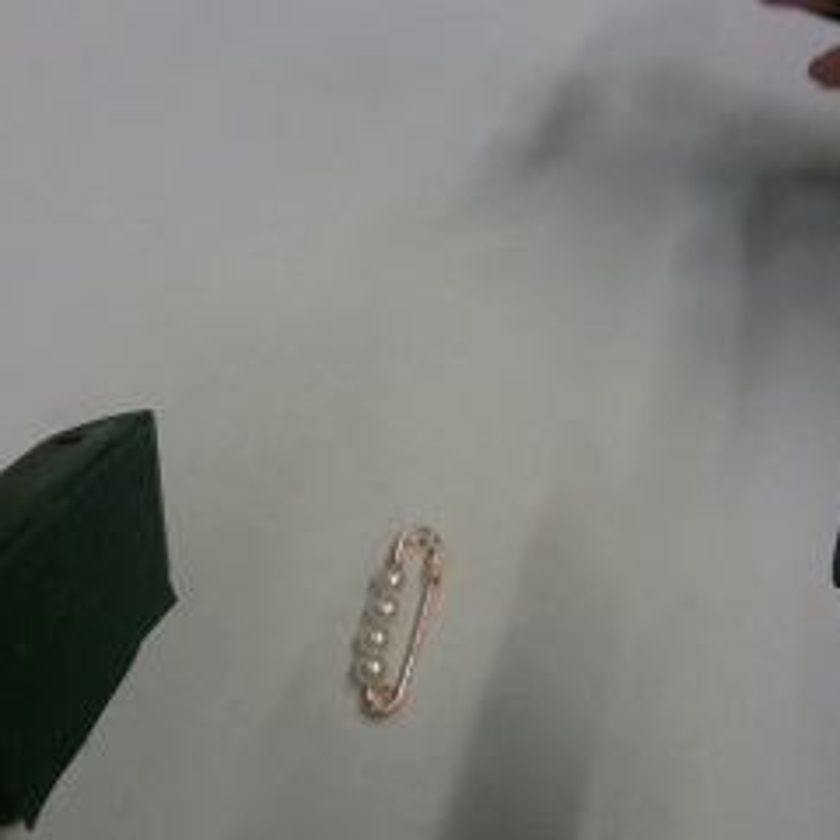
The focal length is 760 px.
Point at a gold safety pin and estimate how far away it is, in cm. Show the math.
Position in the image: (418, 537)
Edges: (370, 711), (421, 525)
Size in pixels = √((421 − 370)² + (711 − 525)²) = 193 px
Real size ≈ 3.9 cm
Distance from the camera = focal length × real size ÷ size in pixels = 760 × 3.9 ÷ 193 = 15.4 cm
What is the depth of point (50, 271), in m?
0.186
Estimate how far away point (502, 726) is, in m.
0.135
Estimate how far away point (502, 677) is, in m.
0.141
